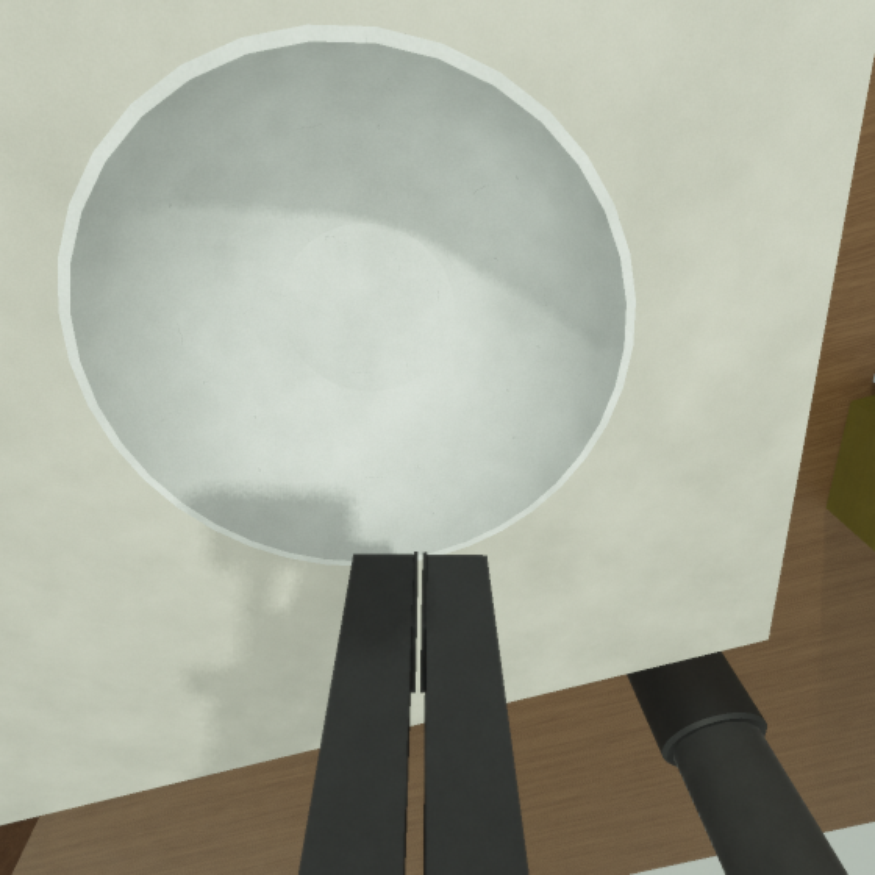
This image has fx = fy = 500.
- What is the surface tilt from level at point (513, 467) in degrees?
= 65
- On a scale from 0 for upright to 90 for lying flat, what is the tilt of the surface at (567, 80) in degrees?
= 90
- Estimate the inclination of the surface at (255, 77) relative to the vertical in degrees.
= 18
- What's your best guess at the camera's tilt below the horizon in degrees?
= 56
